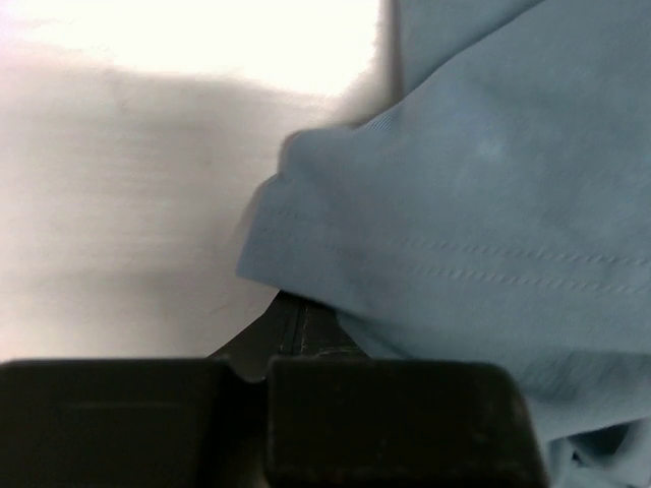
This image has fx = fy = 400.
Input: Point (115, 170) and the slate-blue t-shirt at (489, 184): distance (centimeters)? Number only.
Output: 10.9
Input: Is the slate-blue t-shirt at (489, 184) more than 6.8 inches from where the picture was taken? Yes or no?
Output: No.
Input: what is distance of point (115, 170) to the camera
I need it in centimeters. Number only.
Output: 12.1
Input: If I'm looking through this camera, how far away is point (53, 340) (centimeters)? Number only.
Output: 13.6
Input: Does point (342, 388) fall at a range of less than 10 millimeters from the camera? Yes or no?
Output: No.
